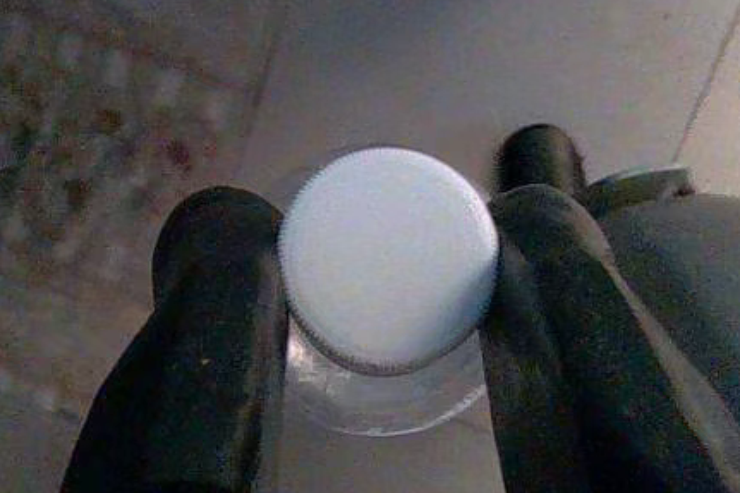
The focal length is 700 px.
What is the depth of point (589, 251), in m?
0.079
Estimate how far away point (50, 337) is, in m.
0.684
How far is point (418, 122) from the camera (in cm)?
60.4
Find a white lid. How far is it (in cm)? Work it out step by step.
Position in the image: (388, 239)
Edge pixels: (388, 148), (388, 371)
Size in pixels = 371 - 148 = 223 px
Actual size: about 2.8 cm
Depth = focal length * actual size / size in pixels = 700 * 2.8 / 223 = 8.8 cm
